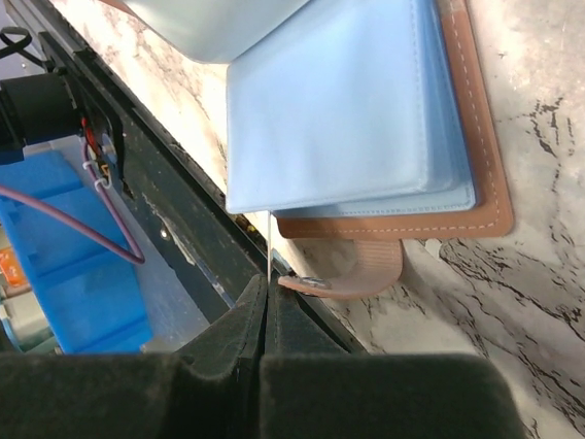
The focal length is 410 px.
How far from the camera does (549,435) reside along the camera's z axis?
123 mm

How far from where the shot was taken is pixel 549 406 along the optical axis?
0.12 metres

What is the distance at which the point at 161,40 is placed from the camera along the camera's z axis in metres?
0.23

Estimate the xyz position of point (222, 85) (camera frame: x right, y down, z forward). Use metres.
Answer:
(-0.034, -0.065, 0.197)

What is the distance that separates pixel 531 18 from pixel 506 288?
0.231 feet

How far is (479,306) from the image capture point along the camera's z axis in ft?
0.41

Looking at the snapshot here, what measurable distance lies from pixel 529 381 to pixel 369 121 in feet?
0.30

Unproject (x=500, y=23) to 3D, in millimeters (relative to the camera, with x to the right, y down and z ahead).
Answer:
(48, -45, 94)

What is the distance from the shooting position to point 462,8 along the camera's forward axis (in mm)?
98

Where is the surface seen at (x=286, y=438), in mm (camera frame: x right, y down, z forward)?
(0, 16, 30)

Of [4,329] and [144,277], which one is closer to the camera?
[144,277]

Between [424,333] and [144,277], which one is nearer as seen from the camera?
[424,333]

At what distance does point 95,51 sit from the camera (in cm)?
33.5

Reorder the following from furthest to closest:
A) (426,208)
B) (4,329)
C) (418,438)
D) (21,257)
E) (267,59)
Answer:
(4,329) → (21,257) → (267,59) → (426,208) → (418,438)

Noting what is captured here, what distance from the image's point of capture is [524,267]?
0.11m

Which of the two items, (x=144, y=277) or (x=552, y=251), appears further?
(x=144, y=277)

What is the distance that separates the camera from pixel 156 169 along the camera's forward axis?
326mm

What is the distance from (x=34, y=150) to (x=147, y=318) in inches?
12.35

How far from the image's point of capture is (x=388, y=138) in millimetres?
104

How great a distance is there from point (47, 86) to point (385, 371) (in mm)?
445

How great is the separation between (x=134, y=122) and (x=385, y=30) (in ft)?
0.89

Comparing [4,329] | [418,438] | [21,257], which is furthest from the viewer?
[4,329]

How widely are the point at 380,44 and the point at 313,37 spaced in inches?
1.03
